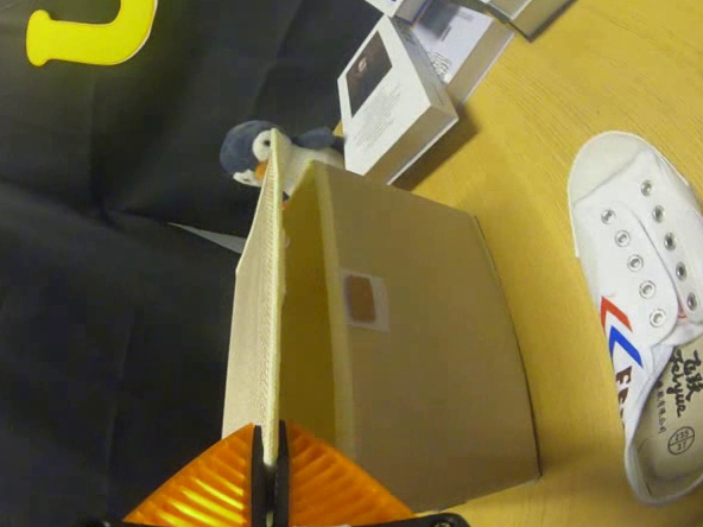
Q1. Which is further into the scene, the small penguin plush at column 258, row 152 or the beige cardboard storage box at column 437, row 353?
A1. small penguin plush

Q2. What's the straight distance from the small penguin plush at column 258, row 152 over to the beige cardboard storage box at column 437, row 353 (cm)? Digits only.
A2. 39.0

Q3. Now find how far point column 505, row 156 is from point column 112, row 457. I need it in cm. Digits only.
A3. 94.8

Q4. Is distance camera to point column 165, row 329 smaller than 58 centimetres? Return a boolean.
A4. False

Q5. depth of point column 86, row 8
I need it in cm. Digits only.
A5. 48.4

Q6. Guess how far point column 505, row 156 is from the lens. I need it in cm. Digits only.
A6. 34.7

